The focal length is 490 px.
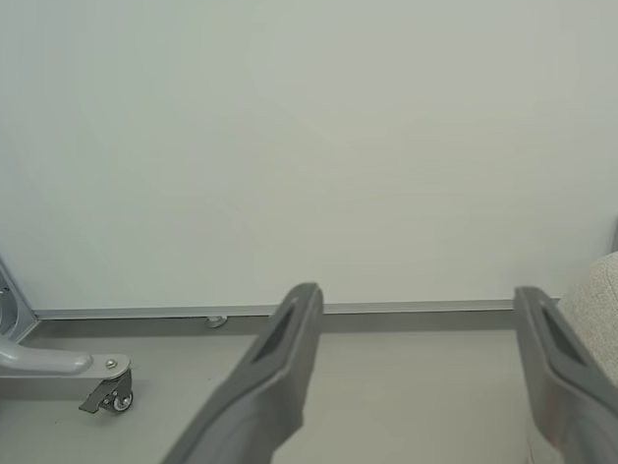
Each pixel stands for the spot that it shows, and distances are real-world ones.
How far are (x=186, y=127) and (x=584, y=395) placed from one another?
25.71 inches

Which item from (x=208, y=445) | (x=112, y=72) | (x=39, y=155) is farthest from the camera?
(x=39, y=155)

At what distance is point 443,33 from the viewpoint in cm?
54.8

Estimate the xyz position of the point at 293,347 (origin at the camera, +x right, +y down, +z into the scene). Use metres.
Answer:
(-0.003, 0.022, 0.091)

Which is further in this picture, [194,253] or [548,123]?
[194,253]

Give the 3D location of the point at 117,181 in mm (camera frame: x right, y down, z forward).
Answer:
(-261, -68, 735)

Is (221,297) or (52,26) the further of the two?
(221,297)

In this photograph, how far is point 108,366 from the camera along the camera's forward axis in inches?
29.52

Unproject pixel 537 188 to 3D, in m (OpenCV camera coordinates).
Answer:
(0.307, -0.059, 0.611)

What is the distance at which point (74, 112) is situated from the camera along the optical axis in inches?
27.25

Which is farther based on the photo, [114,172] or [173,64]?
[114,172]

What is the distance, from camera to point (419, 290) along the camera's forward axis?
2.393ft

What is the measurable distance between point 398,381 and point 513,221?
293mm

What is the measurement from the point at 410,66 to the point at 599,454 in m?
0.567

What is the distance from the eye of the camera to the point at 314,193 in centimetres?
68.3

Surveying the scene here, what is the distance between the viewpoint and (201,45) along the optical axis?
61.4 cm

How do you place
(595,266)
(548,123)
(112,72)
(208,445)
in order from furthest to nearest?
(112,72)
(548,123)
(595,266)
(208,445)

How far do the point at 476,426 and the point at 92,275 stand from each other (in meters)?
0.632

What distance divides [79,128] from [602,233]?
2.381 feet

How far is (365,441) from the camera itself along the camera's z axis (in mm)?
628

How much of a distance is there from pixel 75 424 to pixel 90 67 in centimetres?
50.3

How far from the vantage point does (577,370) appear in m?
0.074

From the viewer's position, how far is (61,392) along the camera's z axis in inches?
32.52
